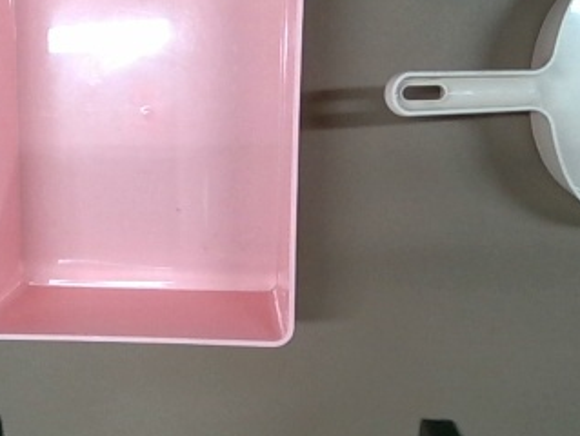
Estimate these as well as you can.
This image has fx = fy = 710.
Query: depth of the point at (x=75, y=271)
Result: roughly 595 millimetres
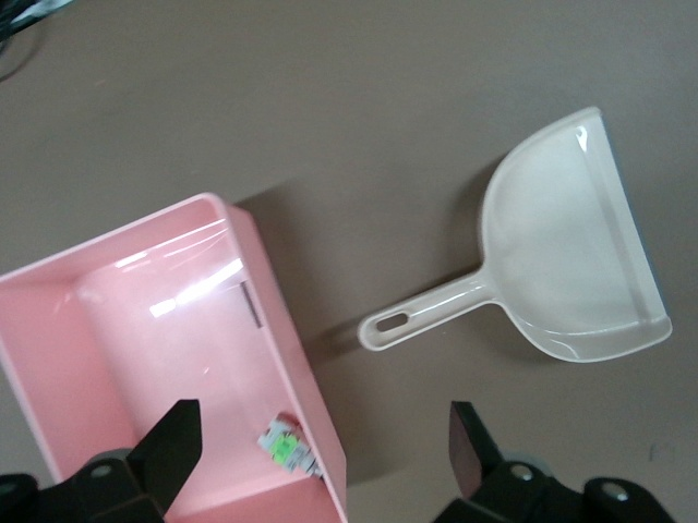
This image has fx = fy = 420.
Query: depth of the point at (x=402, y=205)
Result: roughly 434 millimetres
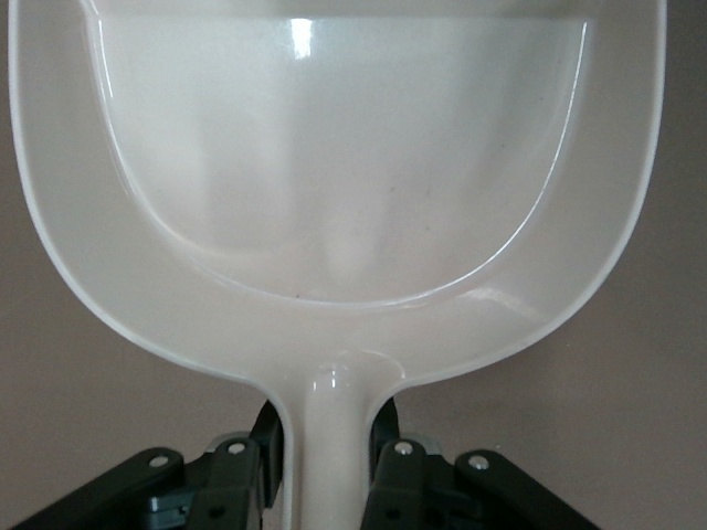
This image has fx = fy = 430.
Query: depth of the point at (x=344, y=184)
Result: roughly 198 millimetres
